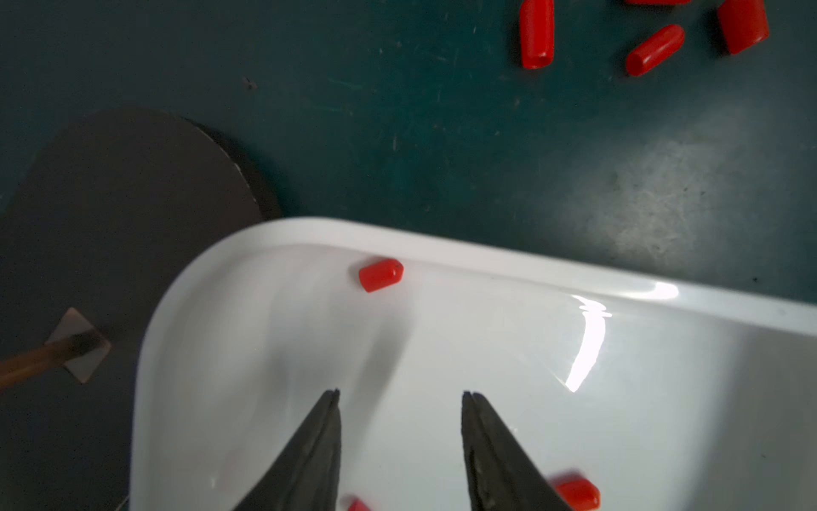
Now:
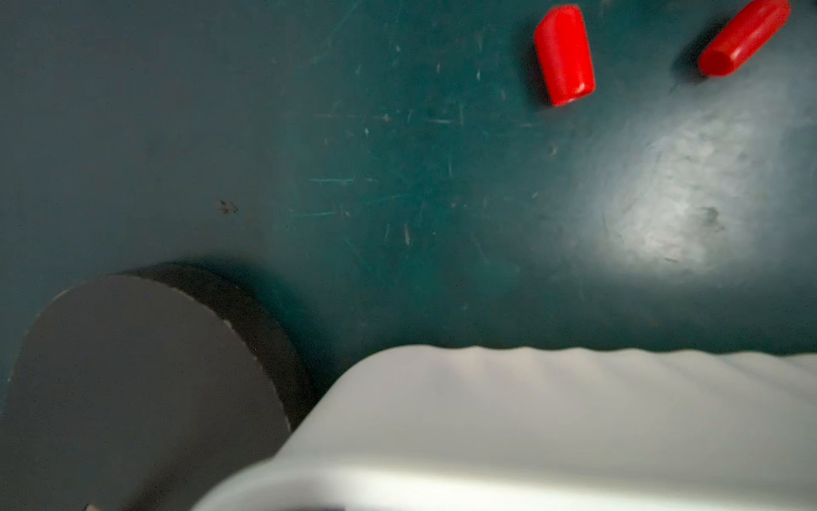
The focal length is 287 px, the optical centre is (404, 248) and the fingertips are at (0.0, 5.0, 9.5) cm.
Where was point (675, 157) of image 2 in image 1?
[599, 128]
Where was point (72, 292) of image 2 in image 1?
[105, 112]
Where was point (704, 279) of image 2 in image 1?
[600, 224]
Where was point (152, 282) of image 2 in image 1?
[177, 118]
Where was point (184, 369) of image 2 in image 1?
[191, 198]
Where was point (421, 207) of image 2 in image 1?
[410, 122]
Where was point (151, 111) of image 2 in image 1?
out of view
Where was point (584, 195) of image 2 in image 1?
[532, 141]
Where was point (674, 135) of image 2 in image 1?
[603, 111]
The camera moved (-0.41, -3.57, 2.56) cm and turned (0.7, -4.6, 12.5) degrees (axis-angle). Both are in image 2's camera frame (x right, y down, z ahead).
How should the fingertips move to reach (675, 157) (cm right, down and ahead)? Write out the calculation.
Same point in image 1: (599, 128)
Lens distortion: small
Corrected for the turn = (599, 128) rotated by (-0.7, 4.6, -12.5) degrees = (600, 82)
Disparity in x = 600 - 675 = -75 px
Pixels from centre = 600 - 404 = 196 px
Depth = (focal length * move right - pixels from centre * move ahead) / disparity = (287 * (-0.41) - 196 * 2.56) / (-75) = (-117.67 - 501.76) / (-75) = -619.43 / (-75) = 8.3 cm
Right of the camera ≈ 7.9 cm
Down from the camera ≈ -2.5 cm
Offset = (right, down, depth) - fingertips = (7.9, -2.5, 8.3) - (0.0, 5.0, 9.5) = (7.9, -7.5, -1.2) cm
Is that point where the fingertips would close? no
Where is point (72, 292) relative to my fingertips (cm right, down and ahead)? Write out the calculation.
Same point in image 1: (105, 112)
Lens distortion: small, but non-square pixels can throw off triangulation
Depth by eye ≈ 10.1 cm
Right of the camera = (x - centre x) * depth / focal length = (72 - 404) * 10.1 / 287 = -11.7 cm
Down from the camera = (y - centre y) * depth / focal length = (292 - 248) * 10.1 / 287 = 1.5 cm
Offset = (right, down, depth) - fingertips = (-11.7, 1.5, 10.1) - (0.0, 5.0, 9.5) = (-11.7, -3.5, 0.6) cm
Is that point where the fingertips would close? no
